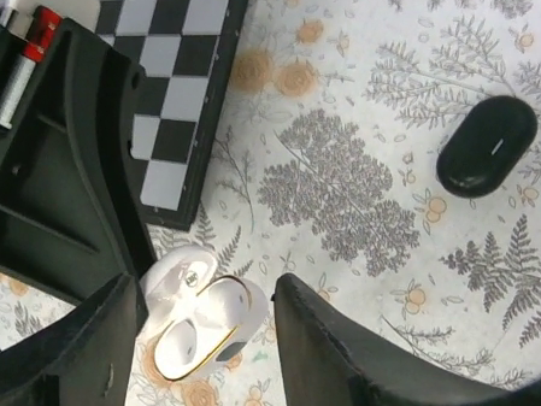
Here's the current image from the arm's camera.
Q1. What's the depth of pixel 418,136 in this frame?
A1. Pixel 418,136 sits about 36.4 cm away.

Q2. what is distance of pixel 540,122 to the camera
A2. Maybe 34.0 cm.

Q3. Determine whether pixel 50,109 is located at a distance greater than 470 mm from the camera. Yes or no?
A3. No.

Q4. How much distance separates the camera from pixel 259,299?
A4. That's 21.7 cm.

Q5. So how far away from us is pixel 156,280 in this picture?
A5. Depth: 20.5 cm.

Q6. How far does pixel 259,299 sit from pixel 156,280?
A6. Approximately 4.4 cm.

